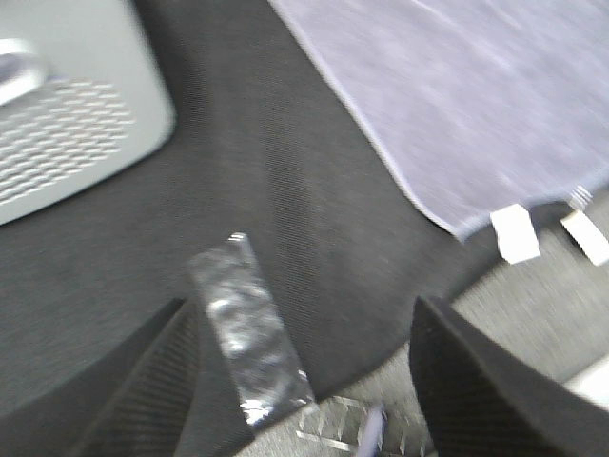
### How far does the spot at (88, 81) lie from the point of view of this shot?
Around 30.1 cm

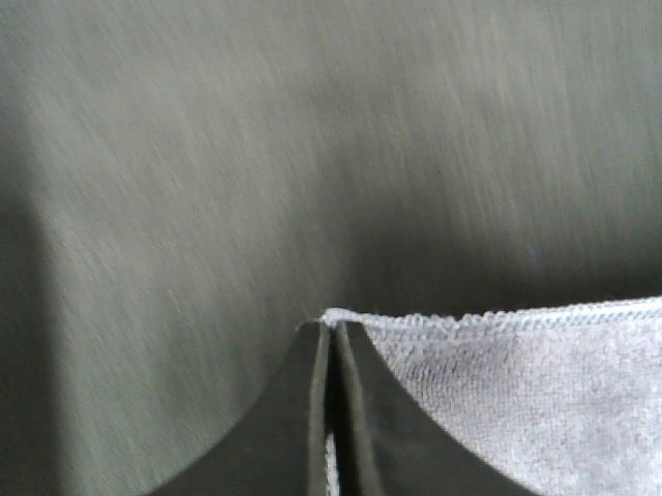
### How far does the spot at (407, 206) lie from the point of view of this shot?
Around 21.1 cm

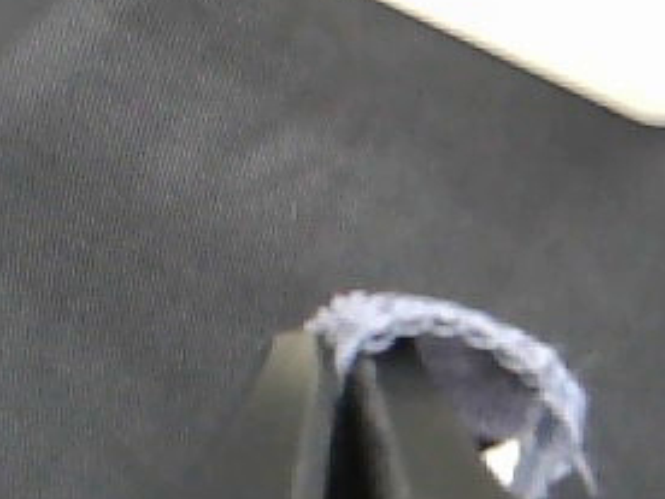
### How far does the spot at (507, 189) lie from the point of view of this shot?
Around 61.5 cm

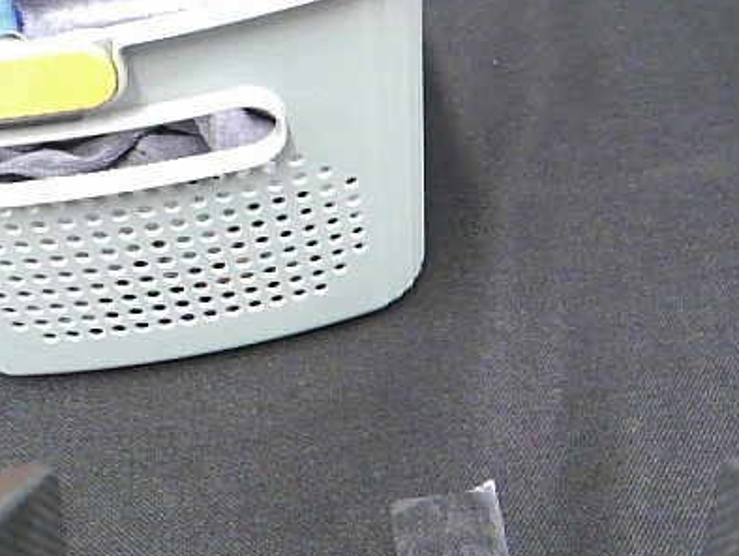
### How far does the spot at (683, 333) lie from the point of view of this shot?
Around 43.6 cm

